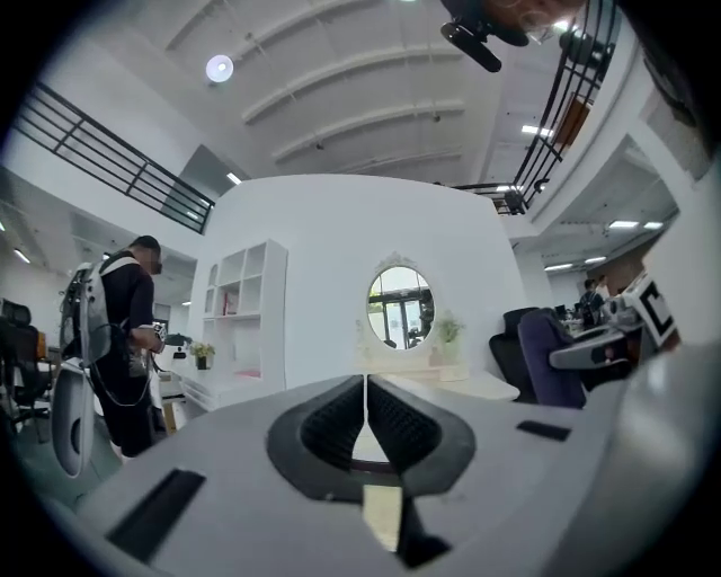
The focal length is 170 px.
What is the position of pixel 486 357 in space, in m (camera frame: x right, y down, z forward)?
(0.770, 0.439, 0.889)

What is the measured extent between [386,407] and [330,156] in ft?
20.07

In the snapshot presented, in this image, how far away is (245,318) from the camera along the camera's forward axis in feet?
4.35

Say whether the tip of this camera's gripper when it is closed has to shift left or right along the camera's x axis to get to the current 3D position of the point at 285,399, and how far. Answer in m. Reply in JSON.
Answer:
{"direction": "left", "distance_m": 0.047}

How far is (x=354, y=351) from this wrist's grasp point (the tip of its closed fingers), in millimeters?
1078

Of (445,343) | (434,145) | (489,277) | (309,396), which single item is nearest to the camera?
(309,396)

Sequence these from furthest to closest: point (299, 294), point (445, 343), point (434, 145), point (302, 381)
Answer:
point (434, 145) > point (299, 294) > point (302, 381) > point (445, 343)

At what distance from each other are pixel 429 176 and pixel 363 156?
94.80 inches

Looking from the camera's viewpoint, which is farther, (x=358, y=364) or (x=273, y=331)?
(x=273, y=331)

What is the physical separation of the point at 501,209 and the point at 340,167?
4807mm

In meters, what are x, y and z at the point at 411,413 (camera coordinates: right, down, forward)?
(0.022, 0.057, 0.065)

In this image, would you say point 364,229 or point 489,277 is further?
point 364,229

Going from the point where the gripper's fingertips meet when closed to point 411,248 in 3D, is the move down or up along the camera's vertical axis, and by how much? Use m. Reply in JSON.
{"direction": "up", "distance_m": 0.347}

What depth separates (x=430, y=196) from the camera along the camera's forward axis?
128.4cm

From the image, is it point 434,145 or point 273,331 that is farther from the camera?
point 434,145

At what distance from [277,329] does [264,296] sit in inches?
11.34

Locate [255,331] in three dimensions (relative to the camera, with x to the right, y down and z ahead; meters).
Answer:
(-1.043, 0.417, 1.432)

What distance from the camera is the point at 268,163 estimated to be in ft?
13.66

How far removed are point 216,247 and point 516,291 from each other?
3.47 m

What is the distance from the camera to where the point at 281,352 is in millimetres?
1255

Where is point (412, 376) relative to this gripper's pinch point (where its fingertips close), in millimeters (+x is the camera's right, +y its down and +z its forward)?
(285, 479, 818)

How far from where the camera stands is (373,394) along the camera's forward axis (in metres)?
0.10

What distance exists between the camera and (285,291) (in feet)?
4.69

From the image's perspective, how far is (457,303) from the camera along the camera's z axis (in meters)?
1.02

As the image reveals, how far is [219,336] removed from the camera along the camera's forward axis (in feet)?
4.28

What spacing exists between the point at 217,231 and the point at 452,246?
319.3 centimetres

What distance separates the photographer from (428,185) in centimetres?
132.7
